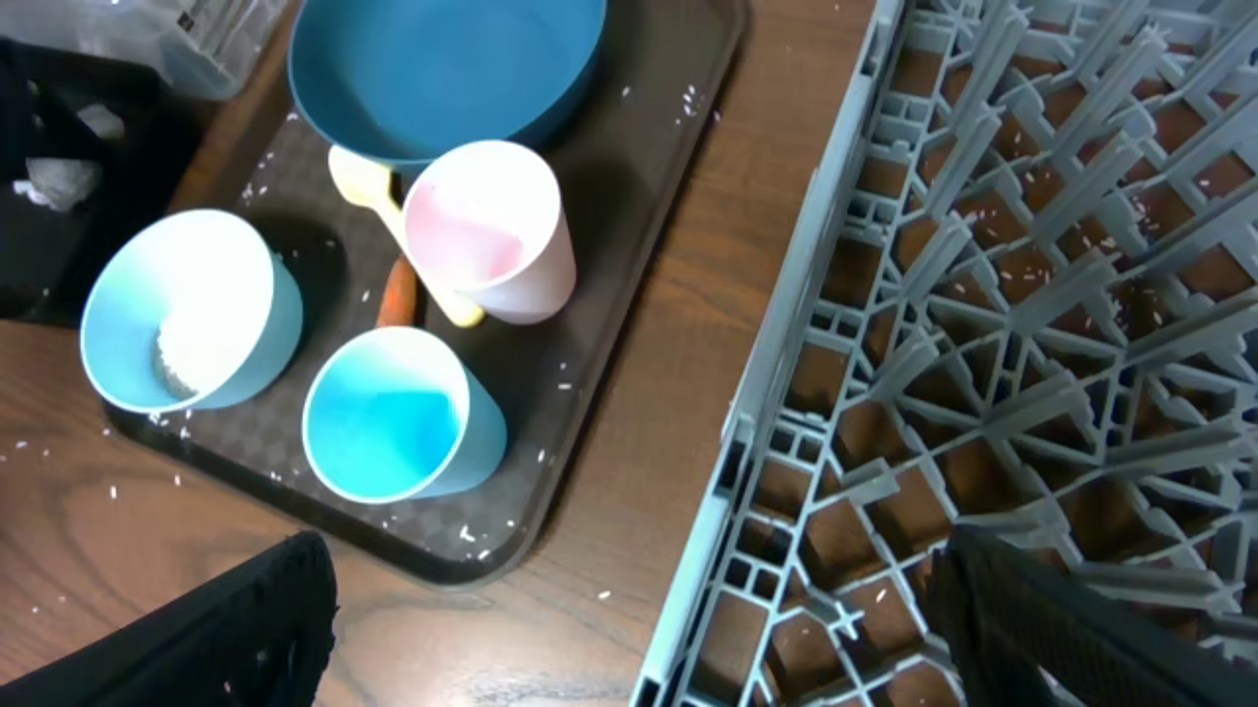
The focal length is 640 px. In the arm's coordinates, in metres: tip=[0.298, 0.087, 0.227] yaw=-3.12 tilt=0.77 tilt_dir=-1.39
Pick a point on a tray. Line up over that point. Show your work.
Tray: at (457, 539)
Spot straight below the gripper: (684, 577)
Gap right in the picture ~ -0.126 m
Gap up in the picture ~ 0.017 m
Picture right, in the arm's axes = (cos(yaw), sin(yaw)) = (cos(-3.12), sin(-3.12)) = (-1.000, -0.022)
Picture up, in the arm's axes = (-sin(yaw), cos(yaw)) = (0.022, -1.000)
Move = gap right * picture right + gap up * picture up = -0.126 * (-1.000, -0.022) + 0.017 * (0.022, -1.000) = (0.126, -0.014) m
New position = tip + move = (0.298, 0.087) + (0.126, -0.014) = (0.424, 0.073) m
Distance to move = sqrt(0.126**2 + (-0.014)**2) = 0.127 m
Lined up to begin with (within 0.02 m)? 0.127 >= 0.02, so no
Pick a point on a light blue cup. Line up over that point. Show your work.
Light blue cup: at (199, 266)
Spot straight below the gripper: (684, 577)
Gap right in the picture ~ -0.297 m
Gap up in the picture ~ 0.176 m
Picture right, in the arm's axes = (cos(yaw), sin(yaw)) = (cos(-3.12), sin(-3.12)) = (-1.000, -0.022)
Picture up, in the arm's axes = (-sin(yaw), cos(yaw)) = (0.022, -1.000)
Move = gap right * picture right + gap up * picture up = -0.297 * (-1.000, -0.022) + 0.176 * (0.022, -1.000) = (0.301, -0.169) m
New position = tip + move = (0.298, 0.087) + (0.301, -0.169) = (0.599, -0.082) m
Distance to move = sqrt(0.301**2 + (-0.169)**2) = 0.345 m
Lined up to begin with (within 0.02 m)? 0.345 >= 0.02, so no
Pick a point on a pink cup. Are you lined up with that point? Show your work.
Pink cup: at (482, 213)
Spot straight below the gripper: (684, 577)
Gap right in the picture ~ -0.104 m
Gap up in the picture ~ 0.178 m
Picture right, in the arm's axes = (cos(yaw), sin(yaw)) = (cos(-3.12), sin(-3.12)) = (-1.000, -0.022)
Picture up, in the arm's axes = (-sin(yaw), cos(yaw)) = (0.022, -1.000)
Move = gap right * picture right + gap up * picture up = -0.104 * (-1.000, -0.022) + 0.178 * (0.022, -1.000) = (0.108, -0.176) m
New position = tip + move = (0.298, 0.087) + (0.108, -0.176) = (0.406, -0.089) m
Distance to move = sqrt(0.108**2 + (-0.176)**2) = 0.206 m
Lined up (within 0.02 m)? 0.206 >= 0.02, so no
